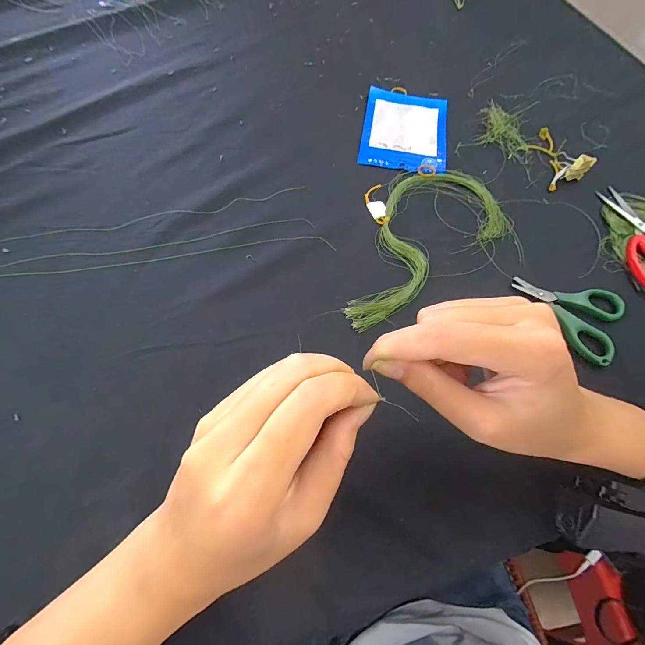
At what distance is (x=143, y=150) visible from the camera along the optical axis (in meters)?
0.35

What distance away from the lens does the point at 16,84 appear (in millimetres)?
390

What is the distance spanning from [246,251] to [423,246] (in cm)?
17.4

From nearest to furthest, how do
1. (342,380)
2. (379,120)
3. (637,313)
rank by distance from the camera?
(342,380)
(637,313)
(379,120)

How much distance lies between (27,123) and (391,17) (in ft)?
1.76

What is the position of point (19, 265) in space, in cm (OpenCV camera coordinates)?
(-26.7, -5.0, 28.5)

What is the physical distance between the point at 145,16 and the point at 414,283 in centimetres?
54.9

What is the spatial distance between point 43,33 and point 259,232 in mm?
451

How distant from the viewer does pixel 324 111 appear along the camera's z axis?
40.2cm

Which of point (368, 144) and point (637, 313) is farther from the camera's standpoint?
point (368, 144)

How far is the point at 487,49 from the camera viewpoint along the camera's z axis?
19.49 inches

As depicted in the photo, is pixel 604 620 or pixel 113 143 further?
pixel 604 620

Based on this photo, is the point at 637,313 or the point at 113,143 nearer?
the point at 637,313

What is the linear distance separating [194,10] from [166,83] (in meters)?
0.18

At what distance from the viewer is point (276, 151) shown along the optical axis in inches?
14.35

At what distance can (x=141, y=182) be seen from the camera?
1.084 feet

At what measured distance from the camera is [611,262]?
327mm

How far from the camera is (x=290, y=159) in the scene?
0.36m

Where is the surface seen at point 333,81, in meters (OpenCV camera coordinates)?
(0.014, -0.324, 0.435)

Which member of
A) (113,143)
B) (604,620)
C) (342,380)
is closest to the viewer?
(342,380)

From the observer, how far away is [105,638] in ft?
0.43

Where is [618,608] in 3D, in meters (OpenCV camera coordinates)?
(0.409, 0.395, 0.445)

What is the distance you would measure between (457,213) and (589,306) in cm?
15.2
